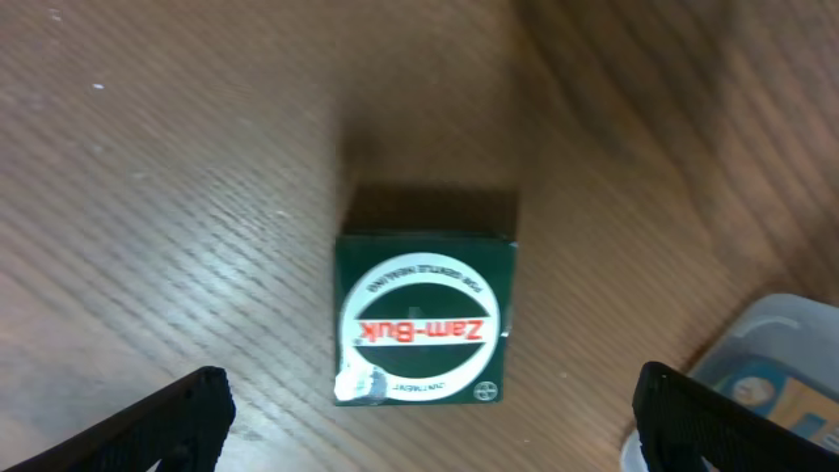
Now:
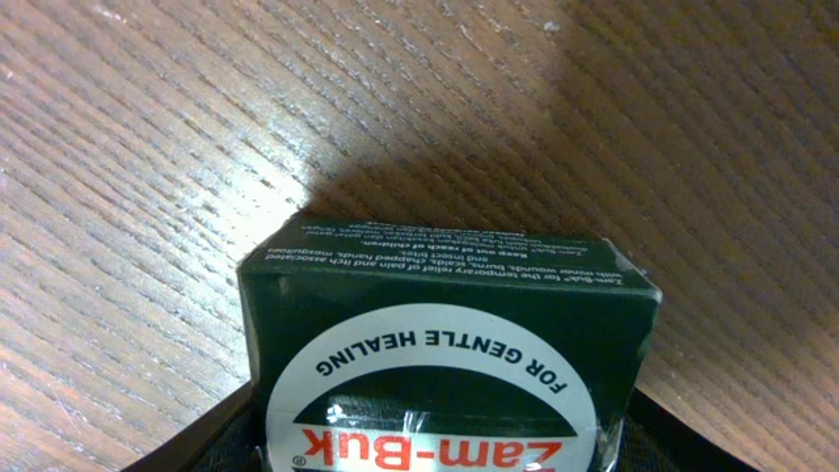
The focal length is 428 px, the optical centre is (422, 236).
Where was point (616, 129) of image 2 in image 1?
[485, 178]
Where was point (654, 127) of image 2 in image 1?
[502, 177]
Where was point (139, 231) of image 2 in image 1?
[237, 233]
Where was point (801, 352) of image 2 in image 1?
[589, 291]
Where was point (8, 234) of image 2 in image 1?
[158, 236]
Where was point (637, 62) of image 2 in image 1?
[491, 148]
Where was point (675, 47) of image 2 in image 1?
[507, 142]
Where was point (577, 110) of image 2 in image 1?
[466, 170]
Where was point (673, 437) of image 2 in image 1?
on the gripper
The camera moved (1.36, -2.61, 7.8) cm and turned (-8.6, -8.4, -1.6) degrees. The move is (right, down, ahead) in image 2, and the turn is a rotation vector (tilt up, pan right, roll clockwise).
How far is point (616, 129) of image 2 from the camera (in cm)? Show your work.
In image 1: (485, 178)
Lens distortion: small
With the camera's turn undone = (485, 178) rotated by (8.6, 8.4, 1.6) degrees = (557, 110)
Disparity in x = 557 - 616 = -59 px
Pixels from centre = 557 - 422 = 135 px
Depth = (focal length * move right - pixels from centre * move ahead) / disparity = (428 * 1.36 - 135 * 7.8) / (-59) = (582.08 - 1053) / (-59) = -470.92 / (-59) = 8.0 cm
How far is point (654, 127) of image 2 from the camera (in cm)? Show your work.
In image 1: (502, 177)
Lens distortion: small
With the camera's turn undone = (502, 177) rotated by (8.6, 8.4, 1.6) degrees = (576, 109)
Disparity in x = 576 - 654 = -78 px
Pixels from centre = 576 - 422 = 154 px
Depth = (focal length * move right - pixels from centre * move ahead) / disparity = (428 * 1.36 - 154 * 7.8) / (-78) = (582.08 - 1201.2) / (-78) = -619.12 / (-78) = 7.9 cm
